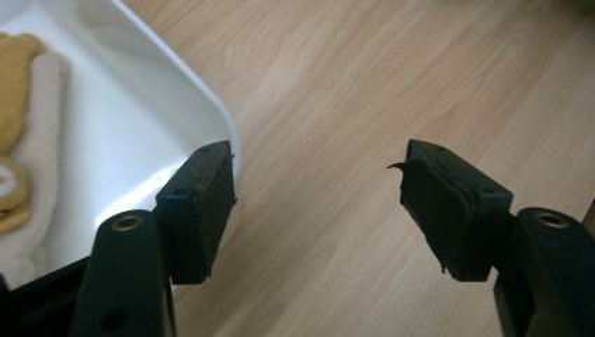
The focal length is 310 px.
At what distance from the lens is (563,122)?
0.24 meters

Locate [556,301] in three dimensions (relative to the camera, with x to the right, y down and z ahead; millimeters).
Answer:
(42, 22, 49)

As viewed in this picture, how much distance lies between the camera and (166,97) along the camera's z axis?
0.22m

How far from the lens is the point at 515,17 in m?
0.28

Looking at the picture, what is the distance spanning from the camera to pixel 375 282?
19.2 centimetres

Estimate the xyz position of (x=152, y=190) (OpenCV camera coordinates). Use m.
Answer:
(-0.094, 0.014, 0.196)

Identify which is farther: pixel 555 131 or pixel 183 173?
pixel 555 131

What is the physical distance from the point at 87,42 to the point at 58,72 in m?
0.04

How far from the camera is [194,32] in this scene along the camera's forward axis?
0.24 m

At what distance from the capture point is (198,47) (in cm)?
23.5

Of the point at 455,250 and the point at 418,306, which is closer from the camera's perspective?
the point at 455,250

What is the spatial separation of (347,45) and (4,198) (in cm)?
24.4

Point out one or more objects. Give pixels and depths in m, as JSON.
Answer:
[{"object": "gloves", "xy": [28, 141], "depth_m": 0.183}]

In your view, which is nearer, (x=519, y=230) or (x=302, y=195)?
(x=519, y=230)

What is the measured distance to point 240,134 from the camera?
0.21 metres

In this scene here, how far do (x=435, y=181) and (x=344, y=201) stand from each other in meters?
0.12

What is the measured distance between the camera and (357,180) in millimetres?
213

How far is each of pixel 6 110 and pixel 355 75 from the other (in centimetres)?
23.1
